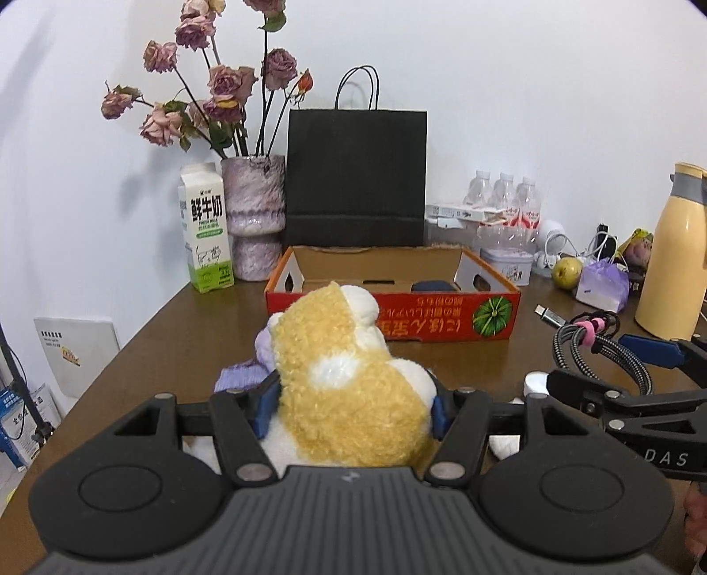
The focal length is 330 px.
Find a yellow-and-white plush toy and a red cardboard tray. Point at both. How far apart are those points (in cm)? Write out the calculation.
Yellow-and-white plush toy: pixel (349, 385), depth ≈ 10.9 cm
Red cardboard tray: pixel (446, 316), depth ≈ 40.1 cm
Gap across the image ≈ 11.9 cm
Depth gap = 40.1 - 10.9 = 29.2 cm
Straight-line distance = √(gap across the image² + depth gap²) = √(11.9² + 29.2²) = 31.5 cm
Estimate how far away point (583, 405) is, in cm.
12.8
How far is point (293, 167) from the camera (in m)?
0.559
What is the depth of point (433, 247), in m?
0.601
